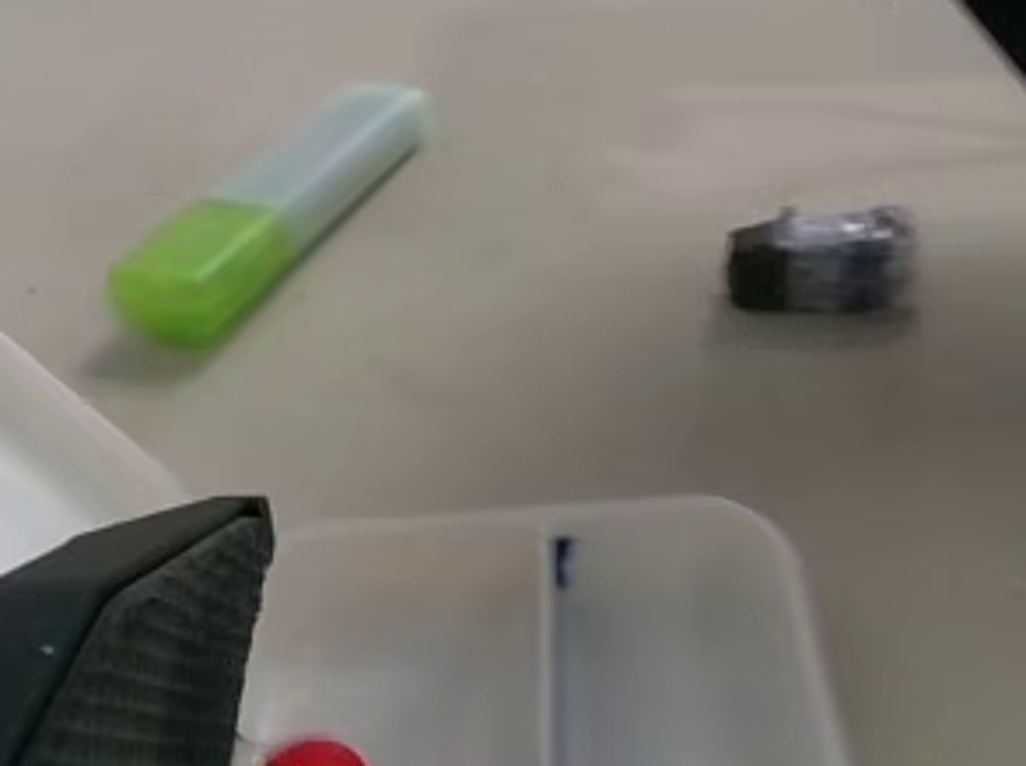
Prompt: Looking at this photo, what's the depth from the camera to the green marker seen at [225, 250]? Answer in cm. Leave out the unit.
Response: 28.8

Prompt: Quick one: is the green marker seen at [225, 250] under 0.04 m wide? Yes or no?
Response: Yes

